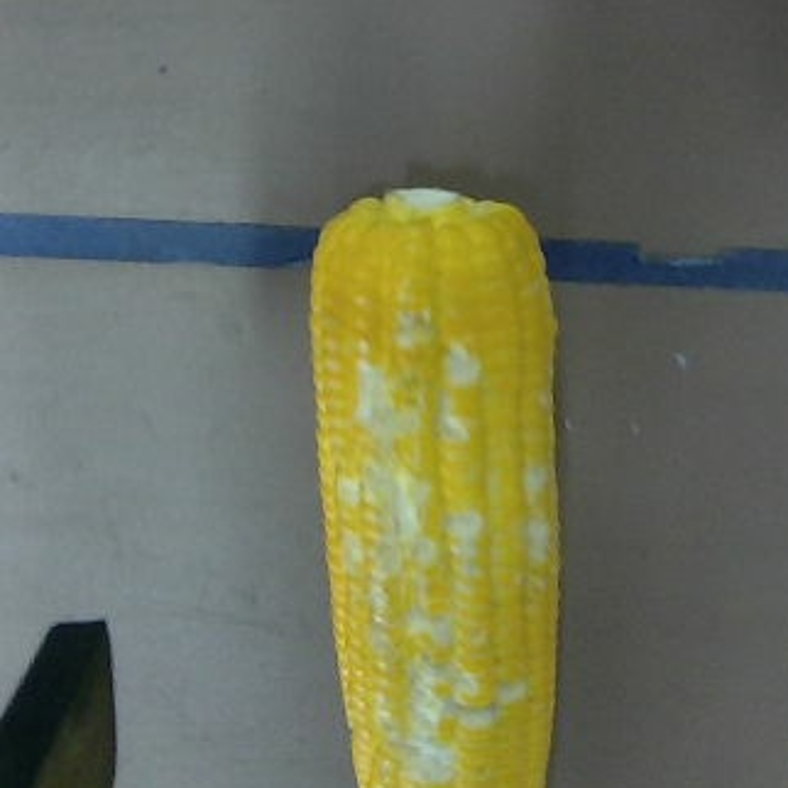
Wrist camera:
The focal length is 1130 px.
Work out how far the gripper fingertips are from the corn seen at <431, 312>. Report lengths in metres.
0.070 m
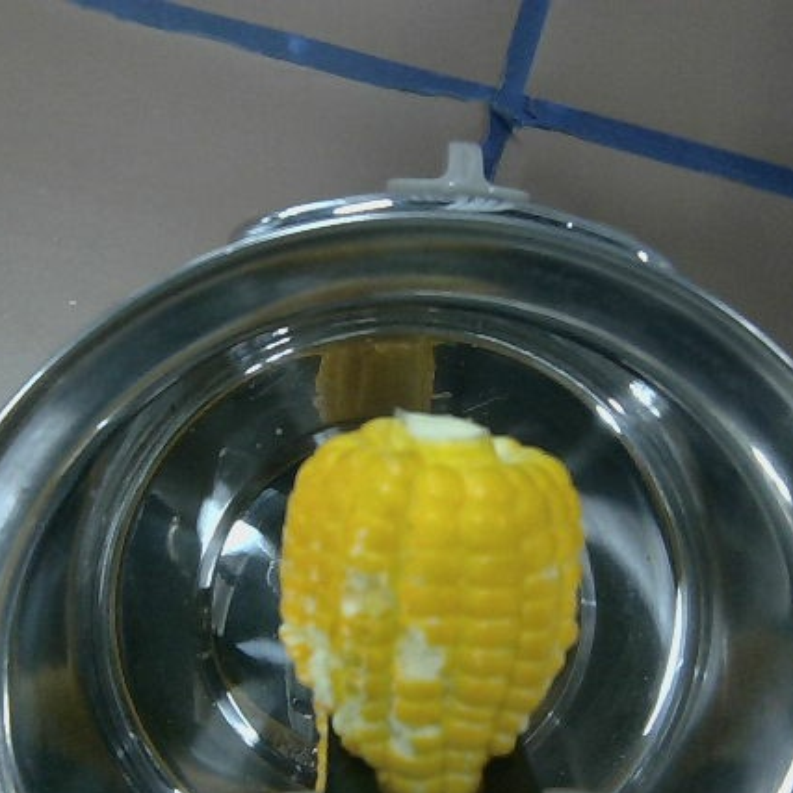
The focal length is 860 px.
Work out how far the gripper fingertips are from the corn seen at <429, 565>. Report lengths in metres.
0.047 m
